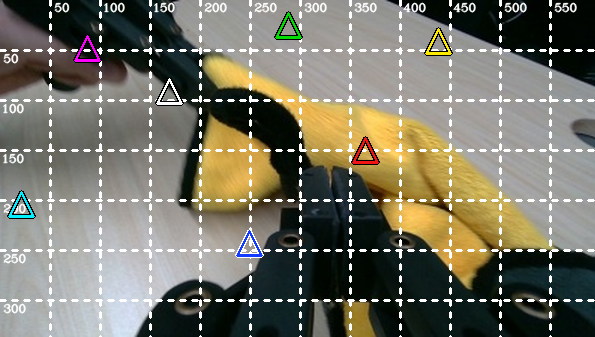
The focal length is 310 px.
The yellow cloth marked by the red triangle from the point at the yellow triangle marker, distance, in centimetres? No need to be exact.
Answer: About 33 cm
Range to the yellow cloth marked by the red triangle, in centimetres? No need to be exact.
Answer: About 17 cm
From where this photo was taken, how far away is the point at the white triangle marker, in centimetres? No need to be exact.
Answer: About 33 cm
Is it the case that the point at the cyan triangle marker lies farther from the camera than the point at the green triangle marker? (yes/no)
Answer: No
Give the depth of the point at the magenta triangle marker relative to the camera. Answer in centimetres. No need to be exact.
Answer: About 17 cm
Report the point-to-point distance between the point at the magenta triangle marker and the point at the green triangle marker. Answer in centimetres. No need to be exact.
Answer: About 32 cm
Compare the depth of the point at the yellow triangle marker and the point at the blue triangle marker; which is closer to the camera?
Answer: The point at the blue triangle marker
